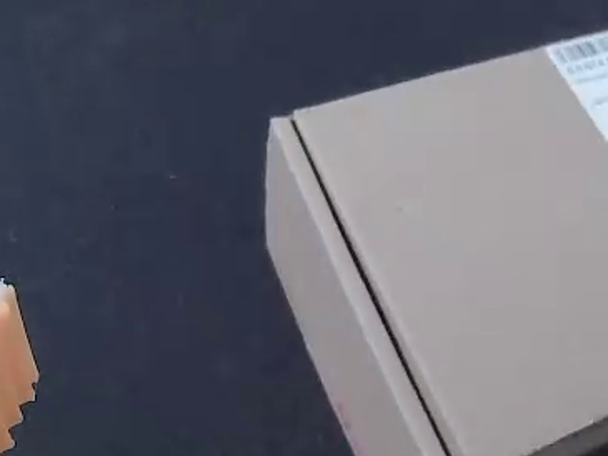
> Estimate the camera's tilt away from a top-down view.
28 deg
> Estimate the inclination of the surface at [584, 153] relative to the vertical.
87 deg
